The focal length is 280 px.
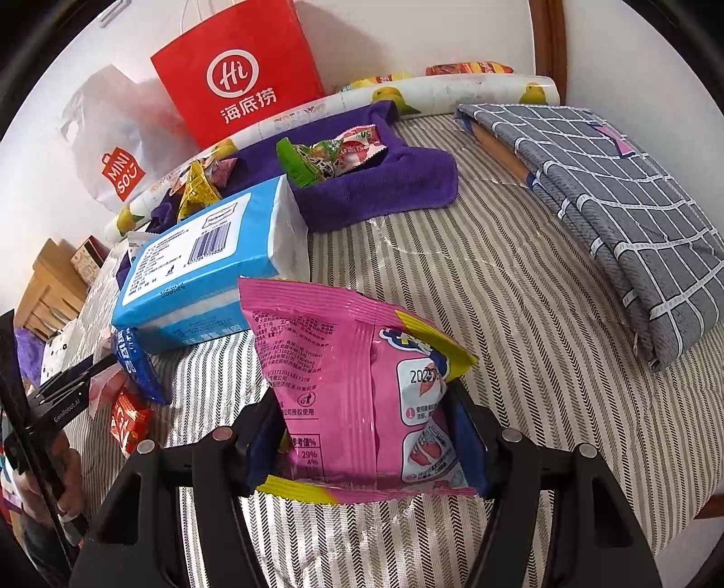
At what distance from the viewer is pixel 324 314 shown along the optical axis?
0.336ft

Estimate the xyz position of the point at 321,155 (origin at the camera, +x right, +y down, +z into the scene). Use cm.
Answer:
(-4.1, -13.8, 22.3)

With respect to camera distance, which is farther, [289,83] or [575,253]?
[289,83]

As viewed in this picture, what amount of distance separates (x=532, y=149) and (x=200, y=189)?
332 mm

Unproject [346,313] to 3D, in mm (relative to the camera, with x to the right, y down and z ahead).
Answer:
(-8, 2, 104)

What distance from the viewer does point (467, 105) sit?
0.833ft

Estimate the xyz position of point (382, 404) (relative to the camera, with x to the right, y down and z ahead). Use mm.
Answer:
(5, 31, 86)

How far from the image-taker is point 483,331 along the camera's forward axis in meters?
0.140

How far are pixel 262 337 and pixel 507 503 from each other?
0.304 ft

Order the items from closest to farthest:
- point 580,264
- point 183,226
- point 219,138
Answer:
point 580,264, point 183,226, point 219,138

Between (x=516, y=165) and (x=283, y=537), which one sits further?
(x=516, y=165)

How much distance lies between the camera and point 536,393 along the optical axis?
0.379 ft

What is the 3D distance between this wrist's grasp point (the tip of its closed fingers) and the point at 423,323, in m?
0.044

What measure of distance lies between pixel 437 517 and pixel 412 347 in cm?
8.1

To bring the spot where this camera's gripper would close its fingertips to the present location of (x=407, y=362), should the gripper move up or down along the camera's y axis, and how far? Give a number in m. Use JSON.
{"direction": "up", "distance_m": 0.018}

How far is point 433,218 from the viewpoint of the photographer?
0.201 meters

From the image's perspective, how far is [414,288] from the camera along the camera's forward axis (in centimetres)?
16.7

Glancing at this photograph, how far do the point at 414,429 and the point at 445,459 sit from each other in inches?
0.72

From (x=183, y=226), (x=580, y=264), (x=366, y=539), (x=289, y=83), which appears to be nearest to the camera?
(x=366, y=539)

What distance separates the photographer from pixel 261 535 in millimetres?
101

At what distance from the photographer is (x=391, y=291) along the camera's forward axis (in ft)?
0.555

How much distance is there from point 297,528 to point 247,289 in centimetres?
11.7

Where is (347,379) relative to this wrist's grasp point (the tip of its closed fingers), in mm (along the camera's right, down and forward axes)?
(-8, -13, -40)

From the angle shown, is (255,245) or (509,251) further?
(509,251)

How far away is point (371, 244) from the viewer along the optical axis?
0.648 ft

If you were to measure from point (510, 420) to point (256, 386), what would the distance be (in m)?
0.139

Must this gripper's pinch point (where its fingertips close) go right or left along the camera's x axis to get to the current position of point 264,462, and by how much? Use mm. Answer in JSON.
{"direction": "left", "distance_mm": 34}
